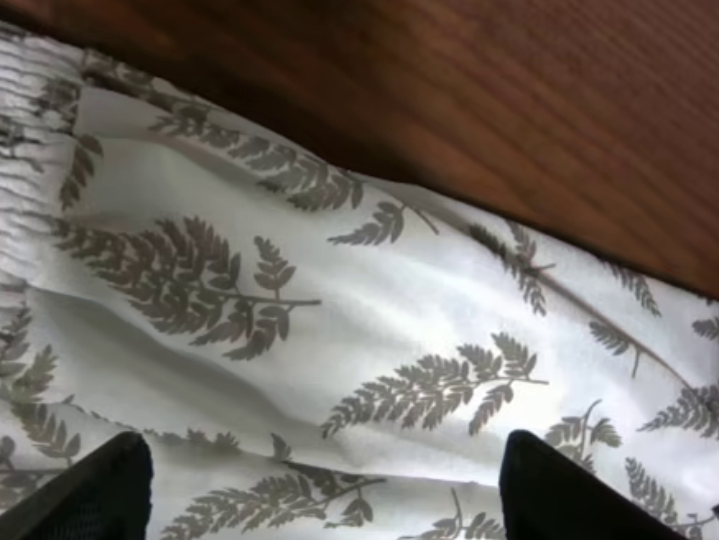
- nearest pick (the spot at (78,219), the spot at (509,147)): The spot at (78,219).
- farther target (the spot at (622,412), the spot at (568,539)): The spot at (622,412).
- dist the spot at (204,470) to the spot at (46,427): 2.2 inches.
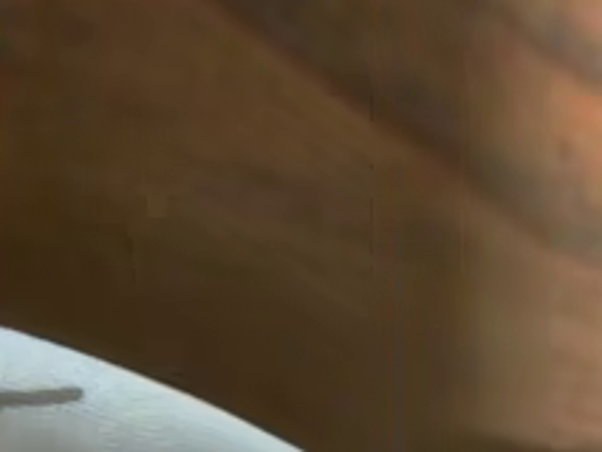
- farther target (the spot at (21,187), the spot at (546,281)): The spot at (546,281).
- dist the spot at (21,187) to the spot at (292,221): 1.2 inches.
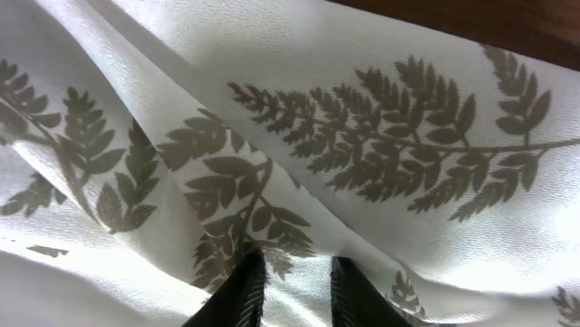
- dist the spot at (60,231) to the spot at (399,280): 4.2 inches.
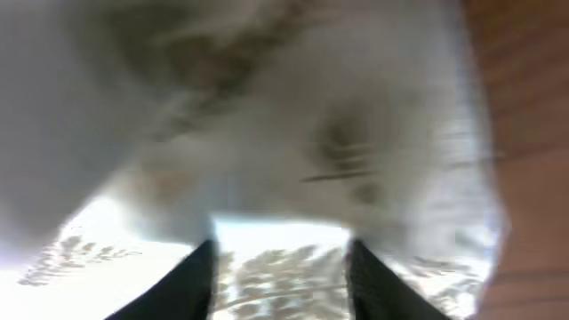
- dist the spot at (516,70) to the spot at (248,186): 3.0 inches.
